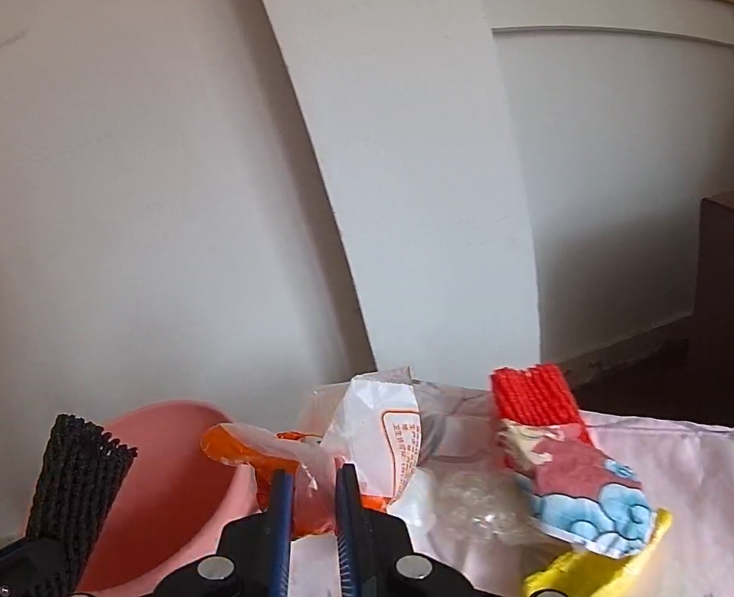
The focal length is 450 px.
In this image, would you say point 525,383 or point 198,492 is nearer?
point 525,383

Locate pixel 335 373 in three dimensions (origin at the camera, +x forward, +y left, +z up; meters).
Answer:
(0.794, 0.055, -0.133)

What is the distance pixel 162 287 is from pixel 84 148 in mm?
267

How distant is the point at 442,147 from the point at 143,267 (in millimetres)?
485

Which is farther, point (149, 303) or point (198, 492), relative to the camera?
point (149, 303)

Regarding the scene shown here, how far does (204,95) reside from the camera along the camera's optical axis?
23.15 inches

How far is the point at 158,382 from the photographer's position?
2.425ft

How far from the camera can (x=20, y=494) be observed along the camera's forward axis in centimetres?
76.8

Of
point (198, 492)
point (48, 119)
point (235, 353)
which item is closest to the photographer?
point (198, 492)

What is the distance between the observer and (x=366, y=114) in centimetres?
53.9

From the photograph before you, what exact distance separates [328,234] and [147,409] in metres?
0.40

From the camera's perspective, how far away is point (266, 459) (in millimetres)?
121

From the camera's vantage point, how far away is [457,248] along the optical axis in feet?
2.05

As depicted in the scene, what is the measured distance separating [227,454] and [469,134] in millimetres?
545

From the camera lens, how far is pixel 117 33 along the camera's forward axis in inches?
20.51

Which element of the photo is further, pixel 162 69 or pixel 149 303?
pixel 149 303

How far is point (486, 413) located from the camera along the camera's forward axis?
328 millimetres

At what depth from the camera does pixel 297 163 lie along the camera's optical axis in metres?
0.65

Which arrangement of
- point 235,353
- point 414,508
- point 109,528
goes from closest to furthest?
point 414,508 < point 109,528 < point 235,353

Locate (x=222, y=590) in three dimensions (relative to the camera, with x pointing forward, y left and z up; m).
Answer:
(0.064, 0.024, -0.050)

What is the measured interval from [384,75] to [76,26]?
0.47 meters

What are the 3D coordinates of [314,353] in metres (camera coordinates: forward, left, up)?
(0.774, 0.090, -0.094)
